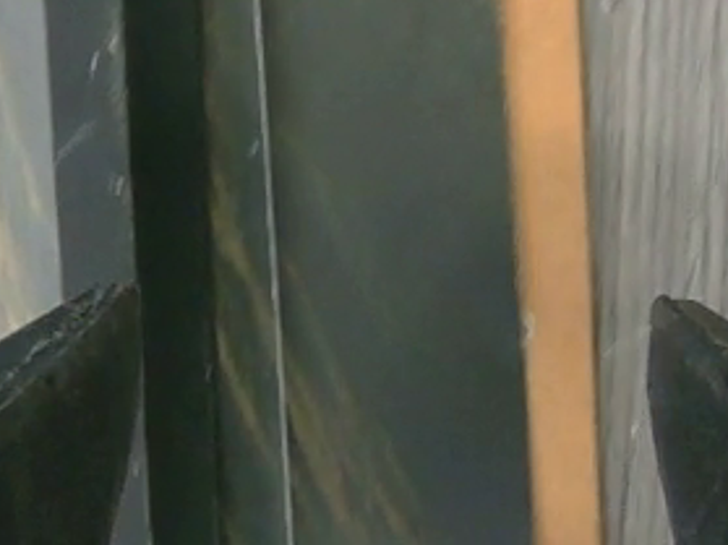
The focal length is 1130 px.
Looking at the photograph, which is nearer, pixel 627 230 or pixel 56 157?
pixel 627 230

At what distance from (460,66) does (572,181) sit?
0.029 meters

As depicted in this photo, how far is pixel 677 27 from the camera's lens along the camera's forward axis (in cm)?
18.1

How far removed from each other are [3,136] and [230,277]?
0.228ft

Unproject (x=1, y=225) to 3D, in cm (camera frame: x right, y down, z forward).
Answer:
(-8.4, -1.1, 26.5)

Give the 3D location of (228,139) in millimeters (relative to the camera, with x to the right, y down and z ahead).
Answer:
(-27, -27, 226)

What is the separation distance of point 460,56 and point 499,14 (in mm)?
10

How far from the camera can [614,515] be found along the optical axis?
0.202 metres

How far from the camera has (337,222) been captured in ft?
0.712

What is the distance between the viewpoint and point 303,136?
8.54 inches

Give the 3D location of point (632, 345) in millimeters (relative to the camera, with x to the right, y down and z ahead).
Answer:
(47, 12, 196)

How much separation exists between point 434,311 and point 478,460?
0.029 metres

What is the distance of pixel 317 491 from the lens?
23.2 centimetres

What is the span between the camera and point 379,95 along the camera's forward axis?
0.679ft

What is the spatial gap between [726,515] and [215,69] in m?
0.143

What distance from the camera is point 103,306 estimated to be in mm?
138

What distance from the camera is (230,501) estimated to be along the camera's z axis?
0.244 meters

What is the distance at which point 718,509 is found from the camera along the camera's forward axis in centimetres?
11.8

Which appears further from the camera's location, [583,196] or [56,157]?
[56,157]
